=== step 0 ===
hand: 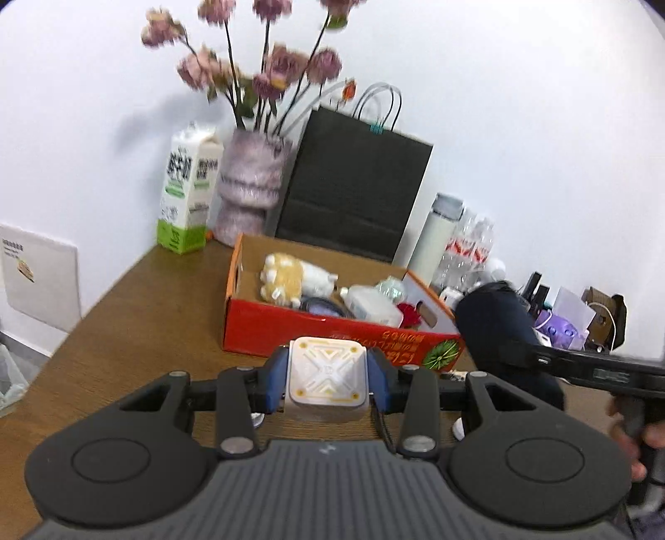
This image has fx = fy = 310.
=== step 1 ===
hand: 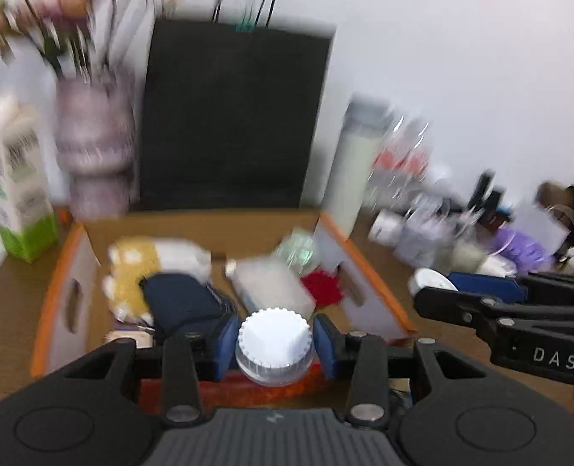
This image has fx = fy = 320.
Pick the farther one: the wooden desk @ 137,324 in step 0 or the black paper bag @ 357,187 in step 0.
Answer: The black paper bag.
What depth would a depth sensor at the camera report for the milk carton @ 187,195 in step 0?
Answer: 46.9 centimetres.
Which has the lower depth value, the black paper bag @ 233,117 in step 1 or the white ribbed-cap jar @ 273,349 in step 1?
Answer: The white ribbed-cap jar.
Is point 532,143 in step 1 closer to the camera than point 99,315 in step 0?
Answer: No.
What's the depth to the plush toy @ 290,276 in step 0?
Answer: 44.5 centimetres.
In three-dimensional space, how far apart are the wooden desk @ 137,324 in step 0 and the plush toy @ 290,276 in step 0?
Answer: 22.3 centimetres.
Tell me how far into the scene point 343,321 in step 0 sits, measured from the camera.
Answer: 34.1 centimetres.
